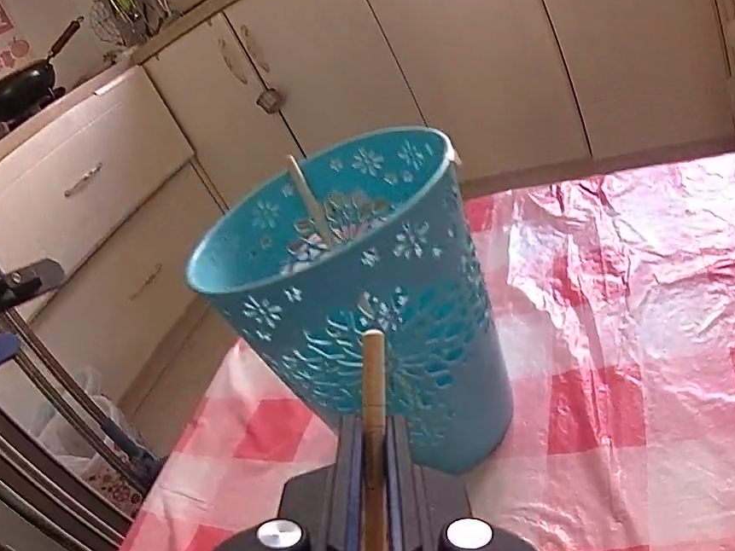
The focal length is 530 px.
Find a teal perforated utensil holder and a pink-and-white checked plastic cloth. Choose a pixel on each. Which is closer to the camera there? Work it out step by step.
Teal perforated utensil holder: at (400, 269), depth: about 19.5 cm
Pink-and-white checked plastic cloth: at (723, 416), depth: about 22.1 cm
Compare the depths: 19.5 < 22.1
Answer: teal perforated utensil holder
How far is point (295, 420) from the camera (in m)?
0.365
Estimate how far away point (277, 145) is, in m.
1.401
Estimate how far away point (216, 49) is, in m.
1.233
